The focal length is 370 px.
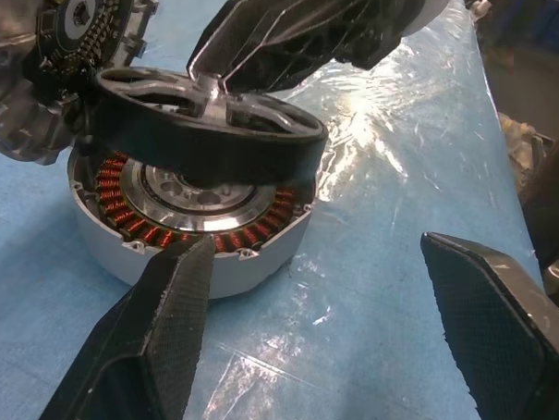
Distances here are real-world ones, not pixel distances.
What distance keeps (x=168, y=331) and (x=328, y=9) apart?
0.327ft

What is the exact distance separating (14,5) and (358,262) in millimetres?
140

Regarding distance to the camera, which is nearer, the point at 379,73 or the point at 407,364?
the point at 407,364

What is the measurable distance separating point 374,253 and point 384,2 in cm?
10.0

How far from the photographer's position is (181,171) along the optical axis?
91mm

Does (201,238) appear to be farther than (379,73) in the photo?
No

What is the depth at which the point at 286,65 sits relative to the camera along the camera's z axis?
10.9cm

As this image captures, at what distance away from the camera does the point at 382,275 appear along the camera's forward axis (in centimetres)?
15.6

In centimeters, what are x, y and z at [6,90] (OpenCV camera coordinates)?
(-6.5, -2.8, 8.5)

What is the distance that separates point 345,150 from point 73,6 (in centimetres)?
16.2

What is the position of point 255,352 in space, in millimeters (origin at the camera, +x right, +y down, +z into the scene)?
(-8, 48, 121)

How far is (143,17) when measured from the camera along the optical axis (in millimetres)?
127

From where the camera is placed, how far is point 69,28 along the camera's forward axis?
94 millimetres

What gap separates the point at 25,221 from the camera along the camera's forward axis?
0.142 m

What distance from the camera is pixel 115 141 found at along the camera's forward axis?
9.3 centimetres

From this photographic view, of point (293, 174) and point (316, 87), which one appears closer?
point (293, 174)

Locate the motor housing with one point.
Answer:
[218,265]

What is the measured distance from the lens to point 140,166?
5.14 inches
